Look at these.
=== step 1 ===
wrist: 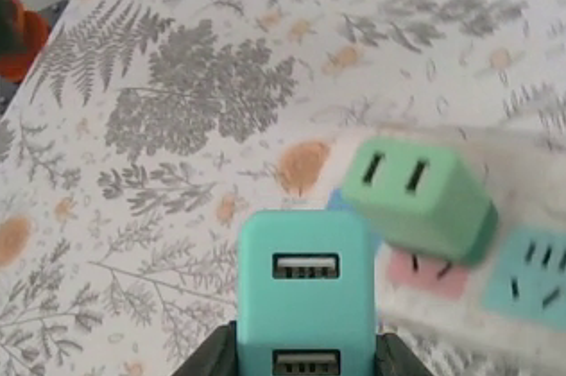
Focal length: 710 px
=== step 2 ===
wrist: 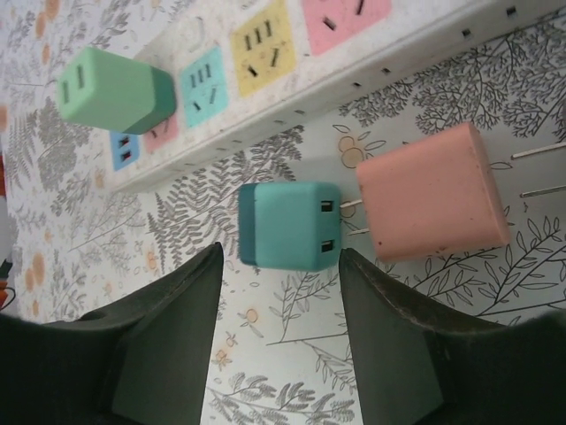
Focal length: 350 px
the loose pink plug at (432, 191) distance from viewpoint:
11.6 cm
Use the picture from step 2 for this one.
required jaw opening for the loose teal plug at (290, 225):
4.9 cm
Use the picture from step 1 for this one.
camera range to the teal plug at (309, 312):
13.0 cm
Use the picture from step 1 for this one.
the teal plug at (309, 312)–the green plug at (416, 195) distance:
11.0 cm
